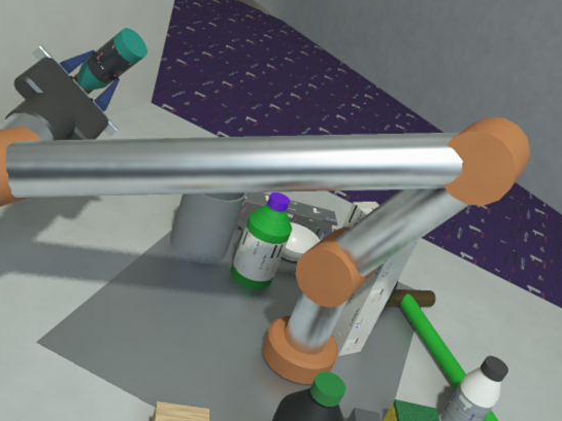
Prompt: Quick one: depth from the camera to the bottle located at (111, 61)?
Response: 0.810 metres.

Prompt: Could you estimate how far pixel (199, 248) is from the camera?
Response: 0.919 metres.

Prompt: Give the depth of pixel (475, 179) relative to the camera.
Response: 0.592 metres.

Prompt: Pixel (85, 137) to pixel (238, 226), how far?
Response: 0.369 metres.

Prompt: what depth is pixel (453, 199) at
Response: 0.624 metres.

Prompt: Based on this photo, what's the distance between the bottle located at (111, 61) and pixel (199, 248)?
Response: 0.289 metres.

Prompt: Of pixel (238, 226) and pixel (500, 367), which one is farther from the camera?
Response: Pixel (238, 226).

